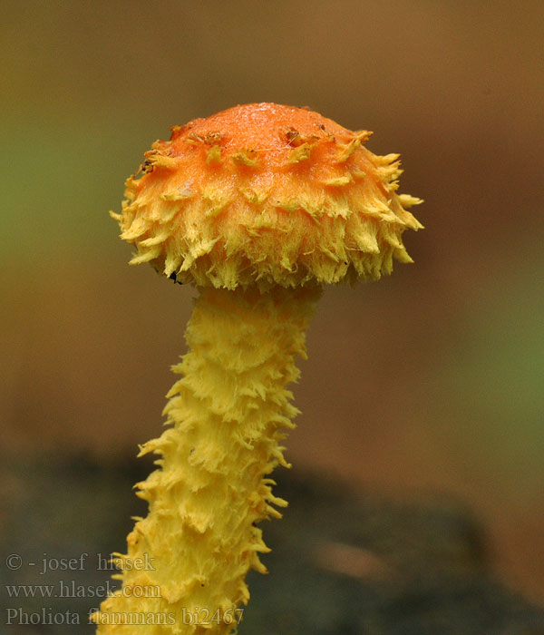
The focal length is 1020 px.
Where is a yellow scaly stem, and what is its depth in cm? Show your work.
Pixel: (213, 467)
Edge pixels: (161, 633), (276, 288)
Apparent span = √((276 − 161)² + (633 − 288)²) = 364 px
Physical span ≈ 3.3 cm
Depth = focal length × physical span ÷ apparent span = 1020 × 3.3 ÷ 364 = 9.2 cm
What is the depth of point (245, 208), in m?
0.08
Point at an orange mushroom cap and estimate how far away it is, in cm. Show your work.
Pixel: (265, 201)
Edge pixels: (126, 199), (420, 201)
Apparent span = √((420 − 126)² + (201 − 199)²) = 294 px
Physical span ≈ 2.4 cm
Depth = focal length × physical span ÷ apparent span = 1020 × 2.4 ÷ 294 = 8.3 cm
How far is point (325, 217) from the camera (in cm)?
8.2
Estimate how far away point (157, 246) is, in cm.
8.4
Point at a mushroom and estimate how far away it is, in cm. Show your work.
Pixel: (238, 336)
Edge pixels: (170, 630), (293, 107)
Apparent span = √((293 − 170)² + (630 − 107)²) = 537 px
Physical span ≈ 4.6 cm
Depth = focal length × physical span ÷ apparent span = 1020 × 4.6 ÷ 537 = 8.7 cm
